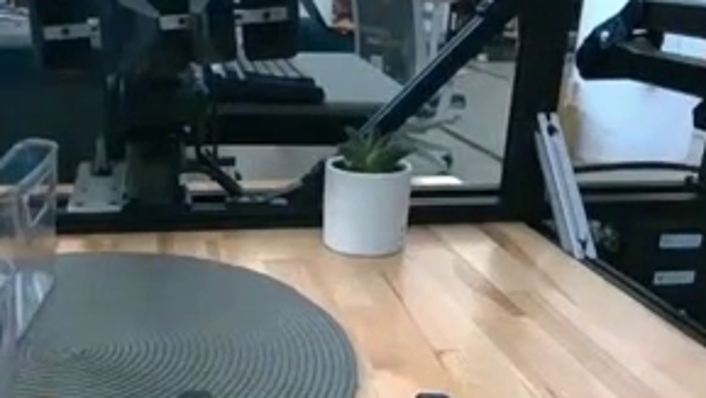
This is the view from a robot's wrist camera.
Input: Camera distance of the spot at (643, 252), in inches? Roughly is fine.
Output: 30
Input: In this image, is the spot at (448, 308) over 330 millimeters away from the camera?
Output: yes
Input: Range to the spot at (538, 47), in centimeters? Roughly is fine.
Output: 75
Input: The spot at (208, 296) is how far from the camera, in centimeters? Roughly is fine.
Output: 54
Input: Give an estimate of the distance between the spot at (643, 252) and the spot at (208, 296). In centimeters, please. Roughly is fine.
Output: 43
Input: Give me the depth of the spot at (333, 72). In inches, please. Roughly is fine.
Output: 42
